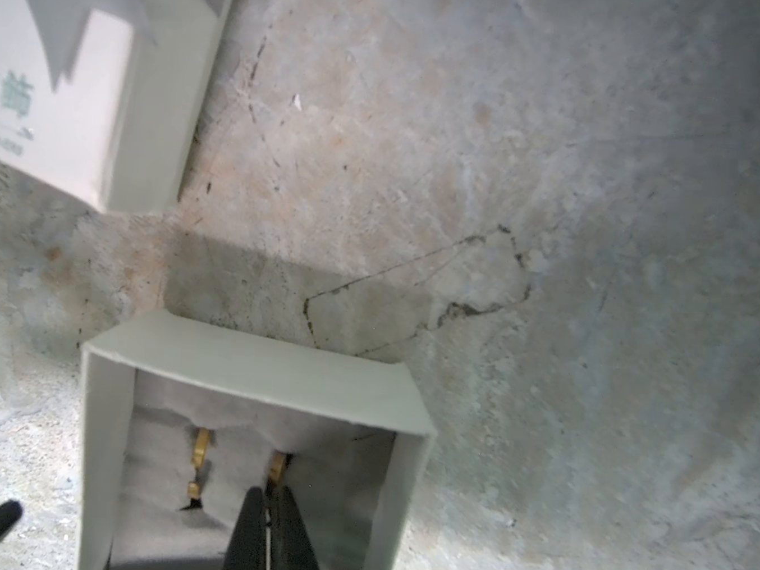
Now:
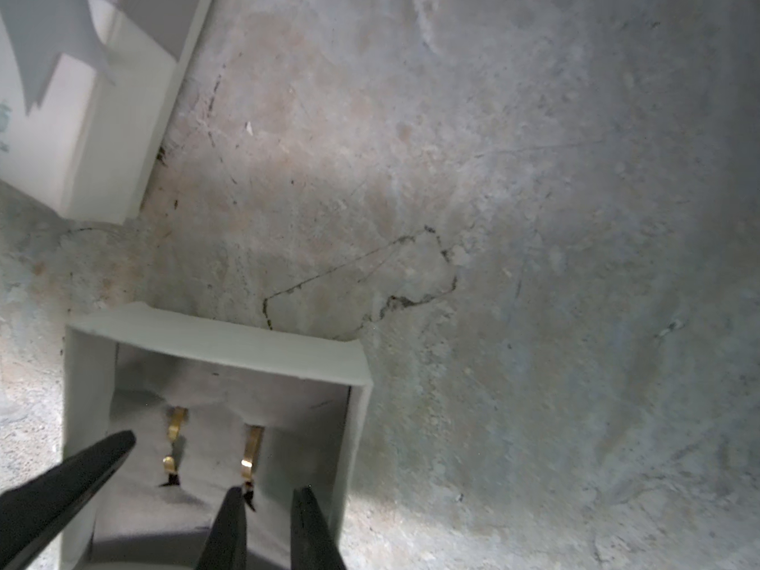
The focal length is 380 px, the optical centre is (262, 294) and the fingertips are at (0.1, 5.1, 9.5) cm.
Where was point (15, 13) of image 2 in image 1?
out of view
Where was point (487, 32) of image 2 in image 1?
out of view
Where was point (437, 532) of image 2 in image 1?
[483, 556]
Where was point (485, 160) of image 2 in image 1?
[578, 151]
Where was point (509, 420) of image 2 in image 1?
[576, 445]
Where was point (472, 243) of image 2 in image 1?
[553, 247]
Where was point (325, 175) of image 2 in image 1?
[385, 161]
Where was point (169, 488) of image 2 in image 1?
[191, 511]
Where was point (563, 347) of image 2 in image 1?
[649, 369]
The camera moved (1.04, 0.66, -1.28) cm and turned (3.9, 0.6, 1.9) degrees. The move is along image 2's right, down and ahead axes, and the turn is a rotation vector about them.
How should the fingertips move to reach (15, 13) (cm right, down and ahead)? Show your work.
In image 1: out of view, so can't triangulate
Estimated depth ≈ 8.0 cm
Right of the camera ≈ -5.3 cm
Down from the camera ≈ -5.6 cm
Offset = (right, down, depth) − fingertips = (-5.3, -5.6, 8.0) − (0.1, 5.1, 9.5) = (-5.4, -10.7, -1.5) cm
Between the fingers? no
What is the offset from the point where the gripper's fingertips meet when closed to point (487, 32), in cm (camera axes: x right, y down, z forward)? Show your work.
In image 1: out of view, so can't triangulate
Estimated depth ≈ 9.9 cm
Right of the camera ≈ 5.9 cm
Down from the camera ≈ -6.4 cm
Offset = (right, down, depth) − fingertips = (5.9, -6.4, 9.9) − (0.1, 5.1, 9.5) = (5.8, -11.5, 0.4) cm
Between the fingers? no
